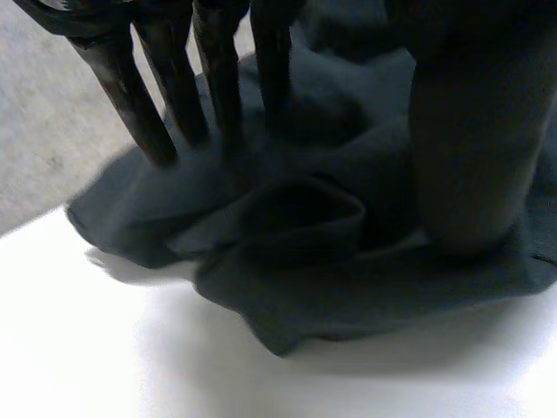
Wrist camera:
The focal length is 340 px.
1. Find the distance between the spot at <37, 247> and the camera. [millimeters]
391 mm.
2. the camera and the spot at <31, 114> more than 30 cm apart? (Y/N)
Y.
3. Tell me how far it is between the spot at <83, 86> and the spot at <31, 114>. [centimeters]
10.8 cm.
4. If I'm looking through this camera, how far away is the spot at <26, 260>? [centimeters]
35.9 cm.
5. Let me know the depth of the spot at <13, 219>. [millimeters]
577 mm.
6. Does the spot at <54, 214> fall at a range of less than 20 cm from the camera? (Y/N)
N.
